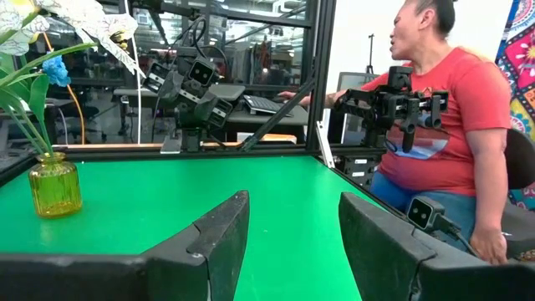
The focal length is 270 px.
### Pick the nearer of the yellow vase and the leaf near column 6, row 80. Tell me briefly.
The leaf, I think.

### How far is the red shirt from where the picture was taken? Answer in a sentence.
I'd estimate 0.796 m.

### Between the leaf near column 6, row 80 and the yellow vase near column 54, row 184, how far is it? Answer in a sentence.
I get 0.177 m.

